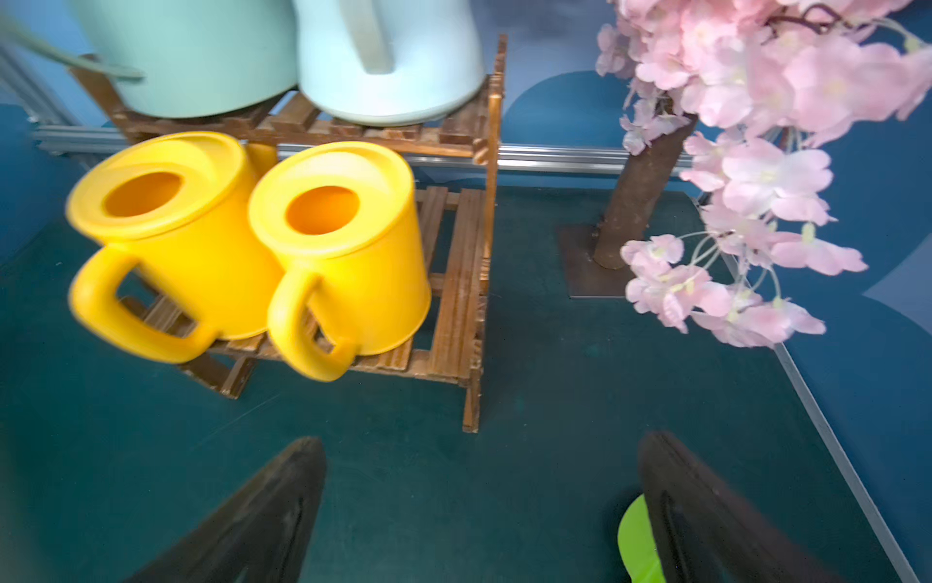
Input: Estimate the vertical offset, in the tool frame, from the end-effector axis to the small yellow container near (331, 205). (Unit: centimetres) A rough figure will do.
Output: up: 3
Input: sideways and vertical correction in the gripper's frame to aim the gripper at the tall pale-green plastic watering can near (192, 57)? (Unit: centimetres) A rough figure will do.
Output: left: 18; up: 11
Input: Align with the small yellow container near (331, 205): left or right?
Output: left
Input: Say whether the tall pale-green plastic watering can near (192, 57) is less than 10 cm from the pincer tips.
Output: no
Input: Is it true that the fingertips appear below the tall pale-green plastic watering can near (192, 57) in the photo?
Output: yes
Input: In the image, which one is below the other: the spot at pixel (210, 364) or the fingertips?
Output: the fingertips
